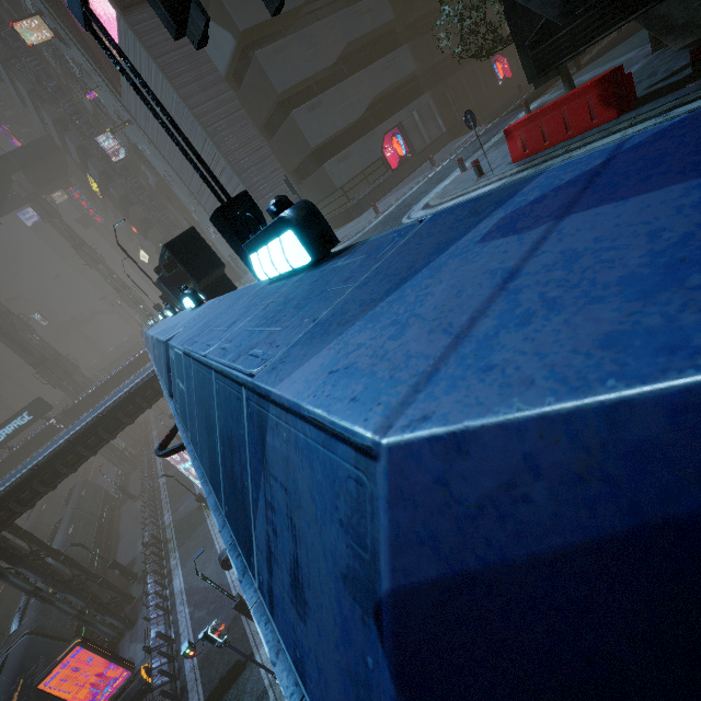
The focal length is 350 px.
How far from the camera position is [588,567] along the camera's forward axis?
1.50ft

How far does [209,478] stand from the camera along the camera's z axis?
245 centimetres

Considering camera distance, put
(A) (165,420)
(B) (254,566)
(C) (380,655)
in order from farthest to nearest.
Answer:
(A) (165,420)
(B) (254,566)
(C) (380,655)

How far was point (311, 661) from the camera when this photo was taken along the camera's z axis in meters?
0.99

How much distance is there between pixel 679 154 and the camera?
2.56 feet

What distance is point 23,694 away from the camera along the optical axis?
17.8 metres

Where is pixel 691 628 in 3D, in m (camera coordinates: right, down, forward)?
(0.40, 0.32, 0.41)

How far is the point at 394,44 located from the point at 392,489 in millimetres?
31361

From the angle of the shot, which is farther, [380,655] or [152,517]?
[152,517]

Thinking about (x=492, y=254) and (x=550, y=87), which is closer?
(x=492, y=254)

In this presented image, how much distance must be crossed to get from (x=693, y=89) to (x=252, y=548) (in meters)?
10.1

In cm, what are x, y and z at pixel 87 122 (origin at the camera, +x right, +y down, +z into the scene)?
(-2602, -2256, 3462)

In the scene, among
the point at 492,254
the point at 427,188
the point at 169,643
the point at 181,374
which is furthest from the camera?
the point at 169,643

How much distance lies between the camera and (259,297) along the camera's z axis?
9.96 ft

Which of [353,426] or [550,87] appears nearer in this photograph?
[353,426]

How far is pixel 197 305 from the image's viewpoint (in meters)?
7.50

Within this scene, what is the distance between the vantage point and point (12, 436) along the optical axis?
1564 inches

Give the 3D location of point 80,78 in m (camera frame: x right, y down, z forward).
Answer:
(-23.96, -24.16, 31.11)

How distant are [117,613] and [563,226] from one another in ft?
105

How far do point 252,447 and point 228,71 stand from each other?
1020 inches

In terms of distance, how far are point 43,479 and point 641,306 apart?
27.5 m

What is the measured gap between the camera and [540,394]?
0.48 m

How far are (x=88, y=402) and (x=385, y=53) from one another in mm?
49749
